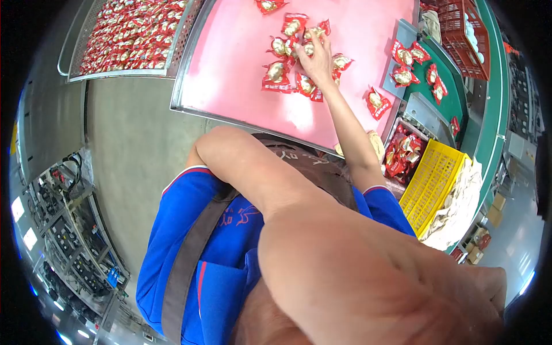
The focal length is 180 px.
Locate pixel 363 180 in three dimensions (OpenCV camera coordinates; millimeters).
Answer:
(174, 9, 338)

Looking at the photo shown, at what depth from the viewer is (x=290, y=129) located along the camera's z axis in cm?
60.9

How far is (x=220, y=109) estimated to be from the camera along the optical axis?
56.3 centimetres

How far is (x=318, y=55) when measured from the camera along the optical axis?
34.4cm

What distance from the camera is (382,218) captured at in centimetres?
21.4

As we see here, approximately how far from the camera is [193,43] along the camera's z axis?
0.447 meters

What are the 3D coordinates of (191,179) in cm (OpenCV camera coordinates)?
(-11.7, 0.4, 21.4)

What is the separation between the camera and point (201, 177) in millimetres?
212

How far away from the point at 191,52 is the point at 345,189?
65.9cm

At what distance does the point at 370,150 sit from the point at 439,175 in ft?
1.800

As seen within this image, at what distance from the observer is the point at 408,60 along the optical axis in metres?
0.410

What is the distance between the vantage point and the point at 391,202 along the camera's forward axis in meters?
0.256

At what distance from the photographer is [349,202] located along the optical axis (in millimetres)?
216

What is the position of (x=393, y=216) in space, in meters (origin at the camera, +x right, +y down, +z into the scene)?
(0.171, 0.060, 0.221)
